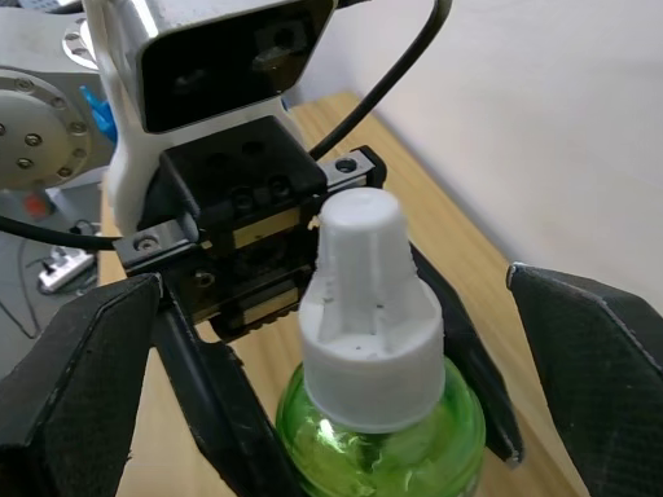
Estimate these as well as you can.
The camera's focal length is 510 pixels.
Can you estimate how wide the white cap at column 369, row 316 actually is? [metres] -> 0.03 metres
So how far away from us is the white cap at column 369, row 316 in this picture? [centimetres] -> 9 centimetres
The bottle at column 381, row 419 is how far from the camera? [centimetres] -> 10 centimetres
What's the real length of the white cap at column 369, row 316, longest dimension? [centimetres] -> 5 centimetres
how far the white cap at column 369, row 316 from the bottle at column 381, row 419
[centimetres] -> 2 centimetres
